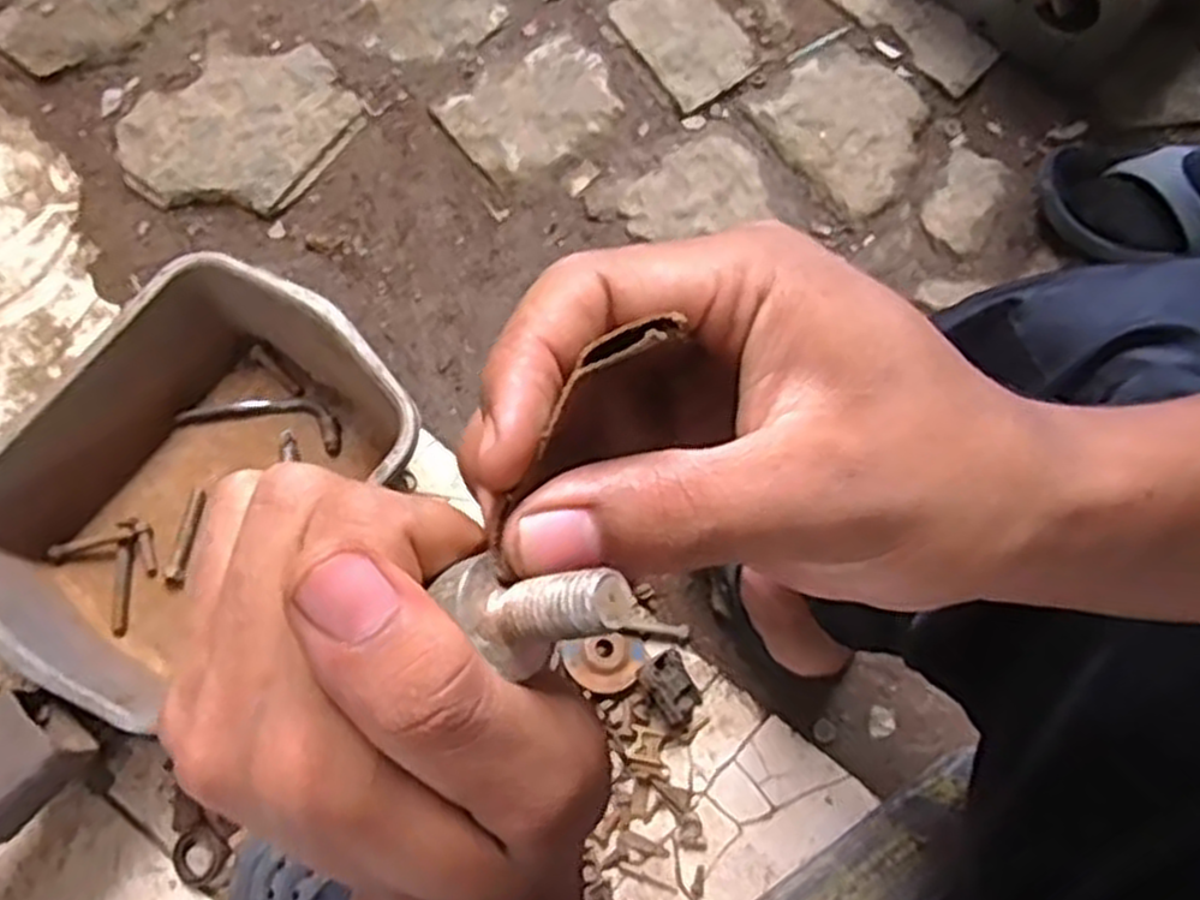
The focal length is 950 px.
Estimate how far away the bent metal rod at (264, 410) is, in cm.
85.8
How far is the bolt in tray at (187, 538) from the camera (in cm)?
82.5
